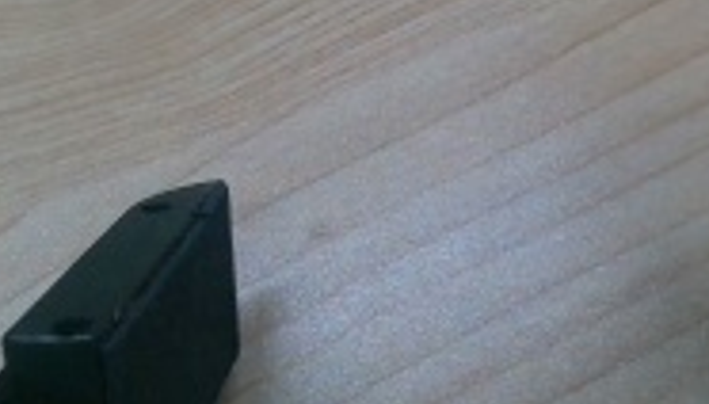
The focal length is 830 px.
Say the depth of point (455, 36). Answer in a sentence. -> Relative to the camera, point (455, 36) sits at a depth of 13.1 centimetres.
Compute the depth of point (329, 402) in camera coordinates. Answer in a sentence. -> Along the camera's viewing axis, point (329, 402) is 10.6 centimetres out.
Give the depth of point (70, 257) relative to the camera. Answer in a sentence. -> The estimated depth of point (70, 257) from the camera is 11.7 centimetres.
